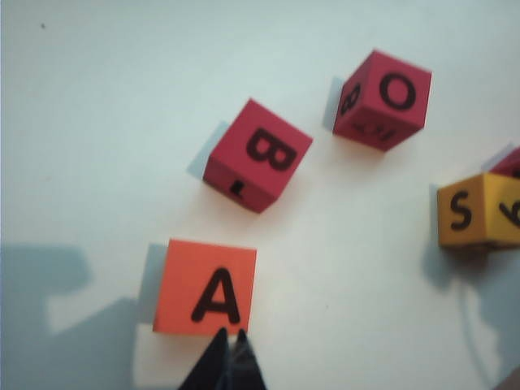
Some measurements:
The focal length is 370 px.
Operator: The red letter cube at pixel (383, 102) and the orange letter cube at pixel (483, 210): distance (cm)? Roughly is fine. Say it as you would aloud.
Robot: Ten centimetres.
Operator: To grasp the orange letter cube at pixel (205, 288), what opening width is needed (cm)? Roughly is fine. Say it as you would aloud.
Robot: Five centimetres.
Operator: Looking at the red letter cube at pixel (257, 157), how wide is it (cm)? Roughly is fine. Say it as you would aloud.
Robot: Five centimetres.
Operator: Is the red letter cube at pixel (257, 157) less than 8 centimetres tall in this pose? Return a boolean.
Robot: True
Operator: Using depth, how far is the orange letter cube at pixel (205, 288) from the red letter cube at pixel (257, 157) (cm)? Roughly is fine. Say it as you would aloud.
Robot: Nine centimetres.
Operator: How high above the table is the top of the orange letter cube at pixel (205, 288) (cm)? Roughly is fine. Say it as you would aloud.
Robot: Five centimetres.
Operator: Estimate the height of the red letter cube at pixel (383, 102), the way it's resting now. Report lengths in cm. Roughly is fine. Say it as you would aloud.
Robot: Five centimetres.
